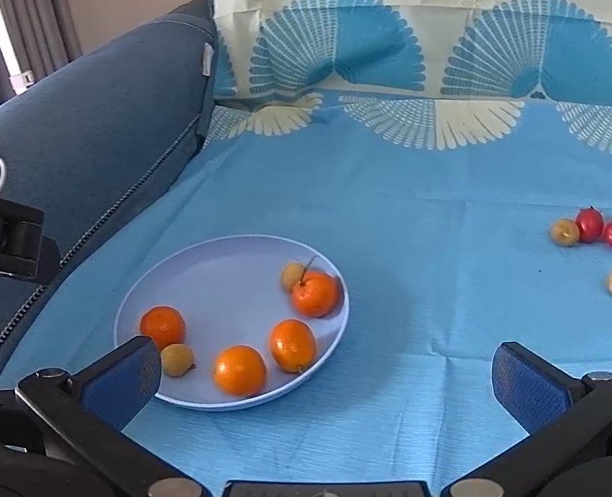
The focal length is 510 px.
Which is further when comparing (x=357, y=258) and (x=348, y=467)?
(x=357, y=258)

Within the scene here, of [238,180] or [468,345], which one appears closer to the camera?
[468,345]

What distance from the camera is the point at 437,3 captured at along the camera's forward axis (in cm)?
63.7

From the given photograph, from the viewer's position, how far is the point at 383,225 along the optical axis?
52.5 cm

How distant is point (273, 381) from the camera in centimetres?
37.8

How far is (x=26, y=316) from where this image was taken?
0.43 metres

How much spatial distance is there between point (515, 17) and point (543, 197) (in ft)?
0.93

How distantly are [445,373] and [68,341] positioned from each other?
320 mm

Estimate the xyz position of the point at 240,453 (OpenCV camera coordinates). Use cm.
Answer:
(-4.7, 14.4, 33.8)

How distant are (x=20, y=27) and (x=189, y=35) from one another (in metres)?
0.48

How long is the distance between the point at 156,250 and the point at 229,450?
25.3 cm

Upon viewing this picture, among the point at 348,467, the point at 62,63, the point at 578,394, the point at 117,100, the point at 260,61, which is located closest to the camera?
the point at 578,394

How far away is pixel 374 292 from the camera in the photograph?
452mm

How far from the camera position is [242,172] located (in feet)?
2.08

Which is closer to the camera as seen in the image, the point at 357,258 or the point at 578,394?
the point at 578,394

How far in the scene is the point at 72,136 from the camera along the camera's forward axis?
507 mm

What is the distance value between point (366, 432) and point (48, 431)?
298 mm

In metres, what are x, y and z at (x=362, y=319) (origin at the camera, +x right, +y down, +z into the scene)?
(0.047, 0.060, 0.428)

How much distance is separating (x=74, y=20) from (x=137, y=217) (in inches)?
30.66

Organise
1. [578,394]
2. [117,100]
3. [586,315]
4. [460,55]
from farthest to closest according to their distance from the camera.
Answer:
[460,55]
[117,100]
[586,315]
[578,394]

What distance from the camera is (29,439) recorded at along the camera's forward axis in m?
0.08

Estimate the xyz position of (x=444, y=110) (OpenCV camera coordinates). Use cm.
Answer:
(19.0, -19.0, 67.3)

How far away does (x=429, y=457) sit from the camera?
31.6 cm
